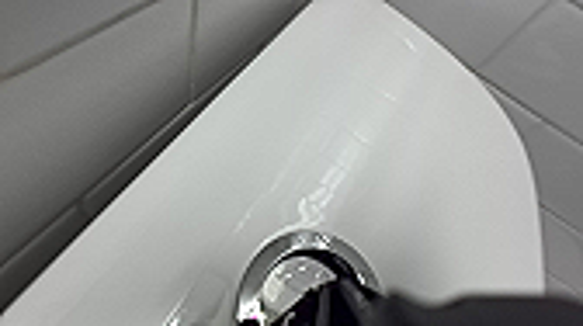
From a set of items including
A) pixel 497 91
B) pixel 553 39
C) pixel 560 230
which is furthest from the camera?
pixel 560 230

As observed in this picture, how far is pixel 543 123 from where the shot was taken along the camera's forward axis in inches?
10.96

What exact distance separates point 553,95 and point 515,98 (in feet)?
0.086

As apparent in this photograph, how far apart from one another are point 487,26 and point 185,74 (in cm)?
24.3

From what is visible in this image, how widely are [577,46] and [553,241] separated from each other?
0.233m

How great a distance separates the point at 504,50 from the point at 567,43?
0.128 ft

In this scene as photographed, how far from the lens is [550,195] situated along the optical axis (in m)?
0.322

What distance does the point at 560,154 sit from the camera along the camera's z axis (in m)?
0.288

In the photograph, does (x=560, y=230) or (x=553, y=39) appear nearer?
(x=553, y=39)

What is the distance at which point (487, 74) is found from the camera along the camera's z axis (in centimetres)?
27.7

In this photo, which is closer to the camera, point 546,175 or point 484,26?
point 484,26

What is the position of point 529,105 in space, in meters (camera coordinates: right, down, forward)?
(0.216, -0.059, 0.275)

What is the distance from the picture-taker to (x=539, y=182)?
12.56 inches

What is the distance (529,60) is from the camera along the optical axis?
253 millimetres

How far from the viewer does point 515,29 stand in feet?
0.802

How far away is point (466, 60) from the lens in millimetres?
279

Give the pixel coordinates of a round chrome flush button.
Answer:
(289, 268)

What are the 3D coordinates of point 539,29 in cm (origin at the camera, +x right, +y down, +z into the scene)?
(19.4, -10.9, 23.6)
